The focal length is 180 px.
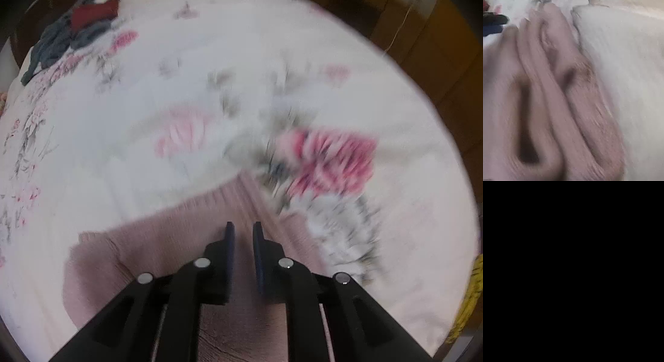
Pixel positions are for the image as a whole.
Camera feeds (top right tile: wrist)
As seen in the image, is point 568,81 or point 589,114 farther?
point 568,81

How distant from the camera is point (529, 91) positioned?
5.35 inches

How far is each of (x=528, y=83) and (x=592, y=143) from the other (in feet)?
0.238

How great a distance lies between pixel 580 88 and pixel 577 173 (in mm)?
53

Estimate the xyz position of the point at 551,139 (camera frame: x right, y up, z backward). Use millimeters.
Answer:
(-13, -30, -107)

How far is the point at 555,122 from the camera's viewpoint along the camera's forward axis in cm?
11.3

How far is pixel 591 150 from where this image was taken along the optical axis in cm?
9.4

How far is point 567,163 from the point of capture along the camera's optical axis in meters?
0.096

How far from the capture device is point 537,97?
0.428 feet

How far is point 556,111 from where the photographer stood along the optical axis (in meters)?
0.116

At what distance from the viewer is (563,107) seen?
11.6 centimetres

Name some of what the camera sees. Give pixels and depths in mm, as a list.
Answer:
- garment (541, 102): 127 mm

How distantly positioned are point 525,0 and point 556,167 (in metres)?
0.339

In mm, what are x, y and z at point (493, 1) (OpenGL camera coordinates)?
(-404, 541, -892)

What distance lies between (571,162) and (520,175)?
3.1 centimetres

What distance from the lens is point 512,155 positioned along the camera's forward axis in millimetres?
99
